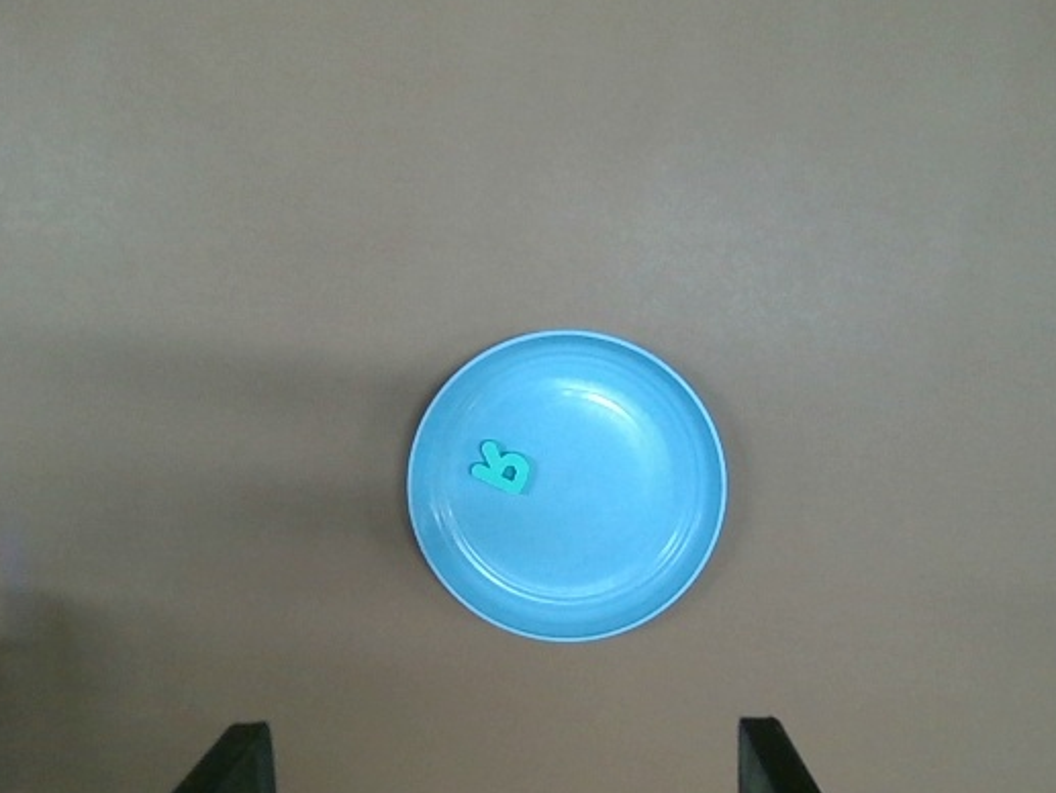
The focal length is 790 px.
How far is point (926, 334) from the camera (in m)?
0.495
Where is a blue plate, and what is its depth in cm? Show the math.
Pixel: (566, 485)
Edge pixels: (409, 486), (726, 486)
Size in pixels = 726 - 409 = 317 px
Actual size: about 19.7 cm
Depth = focal length * actual size / size in pixels = 790 * 19.7 / 317 = 49.1 cm
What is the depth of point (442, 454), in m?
0.501
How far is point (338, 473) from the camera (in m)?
0.514
